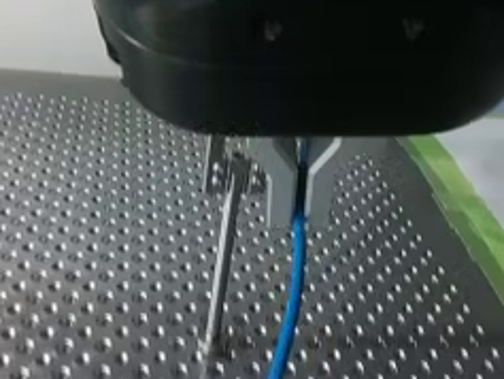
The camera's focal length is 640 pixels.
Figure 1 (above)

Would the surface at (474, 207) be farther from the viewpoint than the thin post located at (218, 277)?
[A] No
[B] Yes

[B]

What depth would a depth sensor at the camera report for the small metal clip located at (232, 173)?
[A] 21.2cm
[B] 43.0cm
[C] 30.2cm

[C]

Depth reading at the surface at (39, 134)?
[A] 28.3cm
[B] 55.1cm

[B]

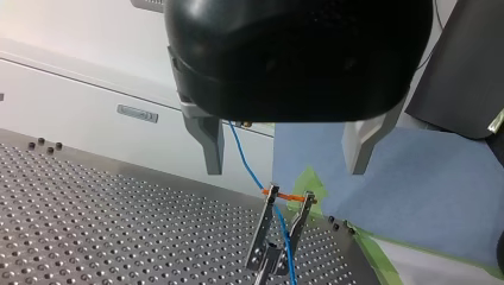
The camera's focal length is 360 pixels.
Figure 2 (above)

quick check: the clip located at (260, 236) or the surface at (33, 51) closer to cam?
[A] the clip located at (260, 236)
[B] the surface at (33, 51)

[A]

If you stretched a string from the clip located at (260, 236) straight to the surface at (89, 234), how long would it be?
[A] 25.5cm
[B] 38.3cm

[A]

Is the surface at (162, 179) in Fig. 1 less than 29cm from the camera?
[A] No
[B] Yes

[A]

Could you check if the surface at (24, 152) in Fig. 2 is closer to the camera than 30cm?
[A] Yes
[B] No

[B]

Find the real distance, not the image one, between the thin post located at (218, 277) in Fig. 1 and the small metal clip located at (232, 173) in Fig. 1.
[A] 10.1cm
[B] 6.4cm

[B]

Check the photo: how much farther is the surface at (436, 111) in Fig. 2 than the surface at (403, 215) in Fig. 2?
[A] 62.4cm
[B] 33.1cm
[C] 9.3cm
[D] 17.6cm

[B]

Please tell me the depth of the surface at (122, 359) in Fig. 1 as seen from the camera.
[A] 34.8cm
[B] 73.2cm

[A]

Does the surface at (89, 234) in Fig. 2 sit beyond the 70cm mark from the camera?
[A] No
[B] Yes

[A]

